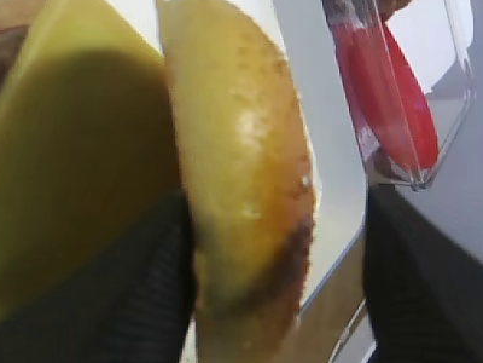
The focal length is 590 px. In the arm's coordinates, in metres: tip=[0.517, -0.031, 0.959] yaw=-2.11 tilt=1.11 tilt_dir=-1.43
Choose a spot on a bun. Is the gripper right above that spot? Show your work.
Bun: at (238, 167)
Where the gripper would land: (280, 253)
Gap right in the picture ≈ -0.021 m
Gap up in the picture ≈ 0.015 m
Picture right, in the arm's axes = (cos(yaw), sin(yaw)) = (cos(-2.11), sin(-2.11)) = (-0.513, -0.858)
Picture up, in the arm's axes = (-sin(yaw), cos(yaw)) = (0.858, -0.513)
Move = gap right * picture right + gap up * picture up = -0.021 * (-0.513, -0.858) + 0.015 * (0.858, -0.513) = (0.024, 0.010) m
New position = tip + move = (0.517, -0.031) + (0.024, 0.010) = (0.541, -0.021) m
Length of the move = sqrt(0.024^2 + 0.010^2) = 0.026 m
Lined up (within 0.02 m)? 0.026 >= 0.02, so no
